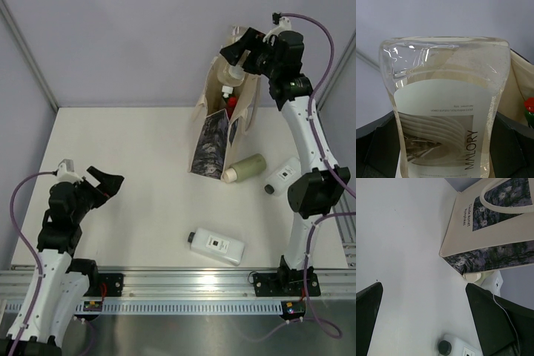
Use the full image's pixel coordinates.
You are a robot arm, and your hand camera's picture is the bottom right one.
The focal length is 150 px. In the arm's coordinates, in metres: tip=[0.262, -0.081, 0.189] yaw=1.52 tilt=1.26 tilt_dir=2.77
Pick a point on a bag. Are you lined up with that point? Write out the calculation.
Bag: pixel (485, 226)
Where the gripper would land if lowered vertically: (359, 295)
Offset right in the picture ≈ 0.271 m
Offset up in the picture ≈ 0.203 m
Picture right, in the arm's axes = (cos(yaw), sin(yaw)) = (cos(1.52), sin(1.52)) = (0.051, 0.999)
Picture up, in the arm's axes = (-sin(yaw), cos(yaw)) = (-0.999, 0.051)
Move = offset right * picture right + offset up * picture up = 0.271 * (0.051, 0.999) + 0.203 * (-0.999, 0.051) = (-0.189, 0.281) m
New position = tip + move = (0.262, -0.081) + (-0.189, 0.281) = (0.073, 0.200) m
Length of the move = sqrt((-0.189)^2 + 0.281^2) = 0.339 m
Lined up (within 0.02 m)? 0.339 >= 0.02, so no
